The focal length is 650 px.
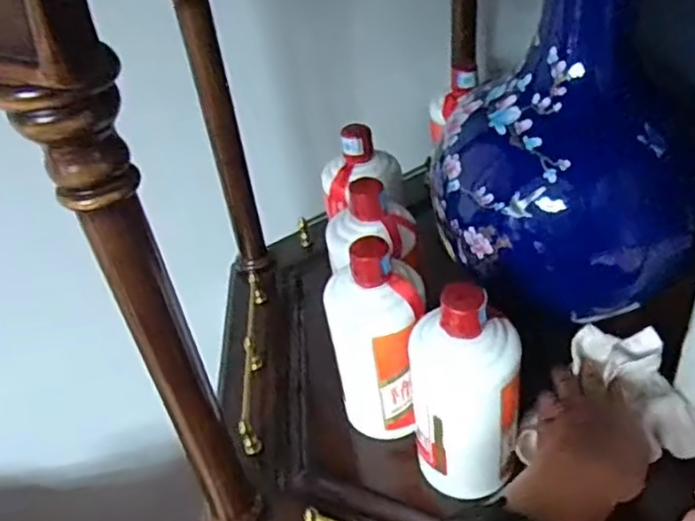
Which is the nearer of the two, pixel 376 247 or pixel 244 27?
pixel 376 247

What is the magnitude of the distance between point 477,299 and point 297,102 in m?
0.44

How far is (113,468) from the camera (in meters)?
1.33

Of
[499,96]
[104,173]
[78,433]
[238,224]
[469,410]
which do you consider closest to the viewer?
[104,173]

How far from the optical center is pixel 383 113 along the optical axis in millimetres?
801

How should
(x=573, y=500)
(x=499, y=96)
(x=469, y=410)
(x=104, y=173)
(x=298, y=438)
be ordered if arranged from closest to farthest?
(x=104, y=173), (x=573, y=500), (x=469, y=410), (x=499, y=96), (x=298, y=438)

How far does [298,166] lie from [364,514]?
421 mm

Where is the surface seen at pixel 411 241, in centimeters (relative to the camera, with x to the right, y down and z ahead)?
(5.6, -1.6, 56.2)

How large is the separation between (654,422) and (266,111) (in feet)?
1.72

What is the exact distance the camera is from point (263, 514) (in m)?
0.52

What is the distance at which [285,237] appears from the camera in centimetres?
78.0

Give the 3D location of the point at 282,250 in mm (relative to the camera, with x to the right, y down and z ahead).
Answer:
(-77, -12, 781)

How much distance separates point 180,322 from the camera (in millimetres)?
398

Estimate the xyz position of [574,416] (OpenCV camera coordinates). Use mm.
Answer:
(173, 119, 487)

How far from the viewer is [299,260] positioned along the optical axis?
77.6 cm

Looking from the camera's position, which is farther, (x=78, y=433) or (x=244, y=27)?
(x=78, y=433)

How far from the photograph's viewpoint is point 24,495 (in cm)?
116.2

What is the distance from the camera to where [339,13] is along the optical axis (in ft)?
2.47

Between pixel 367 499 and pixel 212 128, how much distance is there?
0.38 meters

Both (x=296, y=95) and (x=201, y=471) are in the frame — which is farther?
(x=296, y=95)

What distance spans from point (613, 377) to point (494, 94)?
0.846ft

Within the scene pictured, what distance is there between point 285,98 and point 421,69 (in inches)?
6.58

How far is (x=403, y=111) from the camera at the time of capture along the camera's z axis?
801 millimetres
